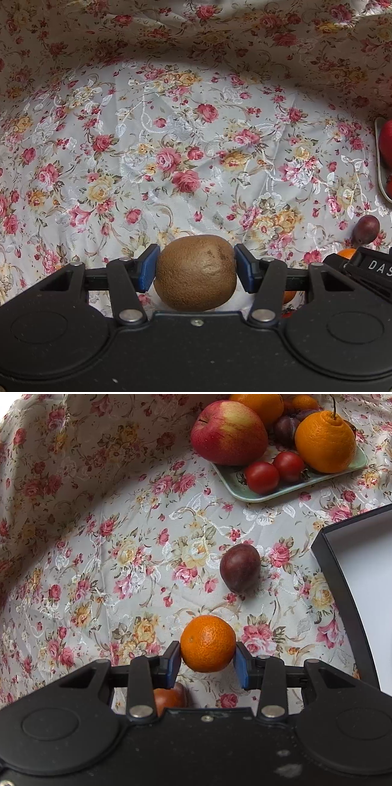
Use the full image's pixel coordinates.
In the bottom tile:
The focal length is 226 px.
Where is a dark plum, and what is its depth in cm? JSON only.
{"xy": [239, 568], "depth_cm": 17.0}
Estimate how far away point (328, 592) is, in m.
0.179
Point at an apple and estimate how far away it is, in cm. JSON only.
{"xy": [228, 431], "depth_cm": 16.1}
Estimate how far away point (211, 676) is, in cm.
18.6
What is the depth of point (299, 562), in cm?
18.9
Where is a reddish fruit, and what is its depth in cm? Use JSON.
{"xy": [169, 697], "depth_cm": 16.4}
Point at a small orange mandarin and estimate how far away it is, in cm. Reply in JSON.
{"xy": [208, 647], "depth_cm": 12.1}
